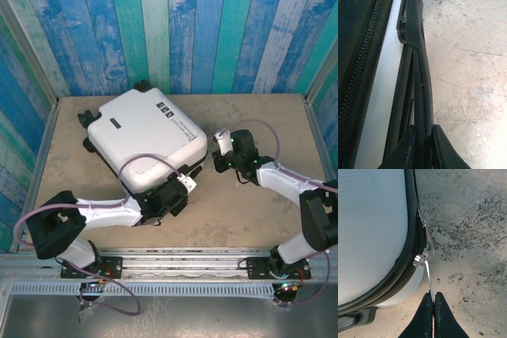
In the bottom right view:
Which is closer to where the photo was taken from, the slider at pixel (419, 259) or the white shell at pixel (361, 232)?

The white shell.

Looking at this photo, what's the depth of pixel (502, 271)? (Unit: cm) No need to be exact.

Approx. 19 centimetres.

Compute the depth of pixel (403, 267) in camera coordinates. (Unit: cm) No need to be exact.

Approx. 8 centimetres.

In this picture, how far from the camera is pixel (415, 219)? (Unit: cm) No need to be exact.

Approx. 8 centimetres.

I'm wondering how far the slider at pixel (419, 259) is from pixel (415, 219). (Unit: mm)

Approx. 26 millimetres.

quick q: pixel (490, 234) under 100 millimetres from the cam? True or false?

False.

